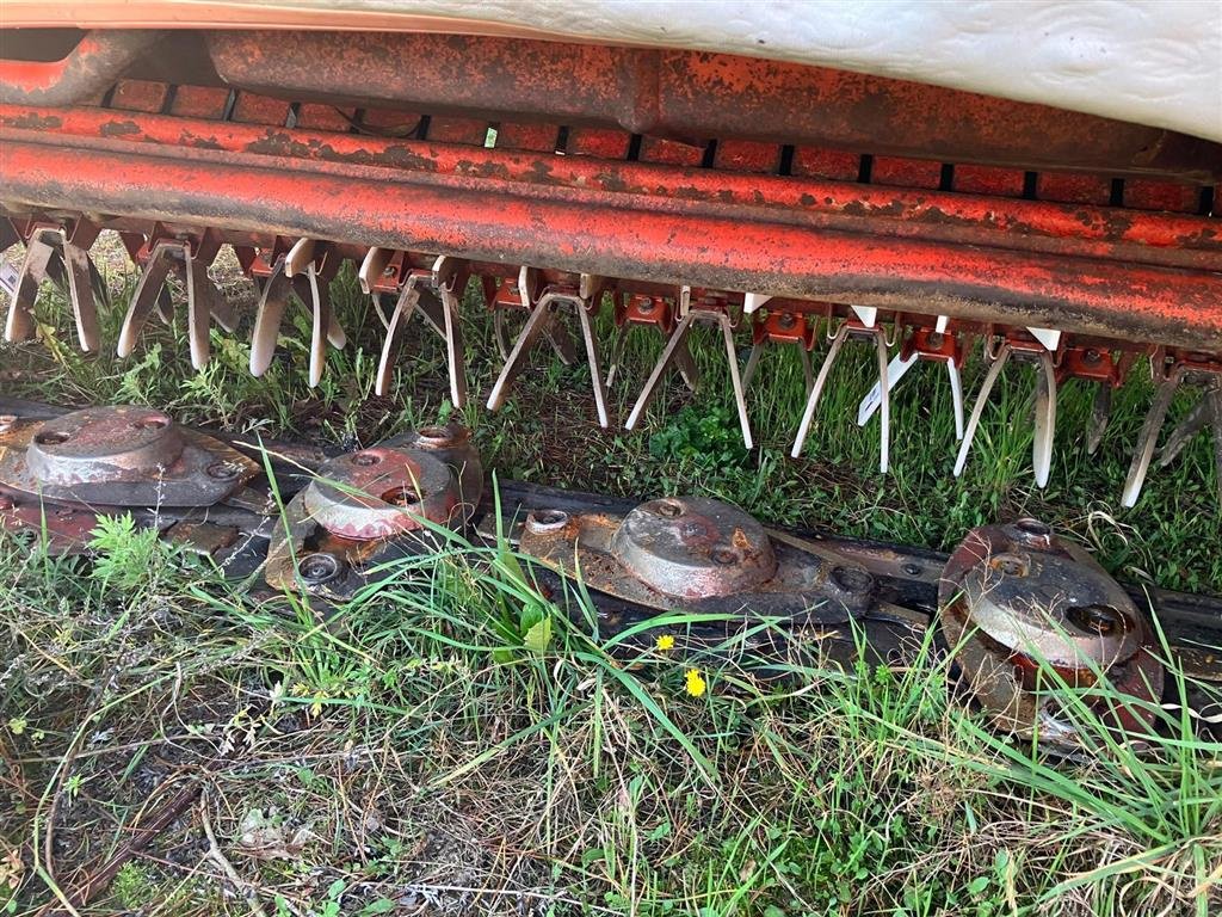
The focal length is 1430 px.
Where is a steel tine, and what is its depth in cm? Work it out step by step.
Pixel: (452, 321)
Edges: (445, 256), (458, 406)
Size in pixels = sqrt((458 - 445)^2 + (406 - 256)^2) = 151 px
Real size: about 15.0 cm
Depth = focal length * real size / size in pixels = 1430 * 15.0 / 151 = 142.1 cm
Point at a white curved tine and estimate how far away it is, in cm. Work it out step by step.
Pixel: (883, 401)
Edges: (880, 327), (884, 473)
Size in pixels = sqrt((884 - 880)^2 + (473 - 327)^2) = 146 px
Real size: about 14.0 cm
Depth = focal length * real size / size in pixels = 1430 * 14.0 / 146 = 137.1 cm
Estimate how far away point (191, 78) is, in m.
1.377
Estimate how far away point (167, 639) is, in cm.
127.6
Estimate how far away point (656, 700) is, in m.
1.212
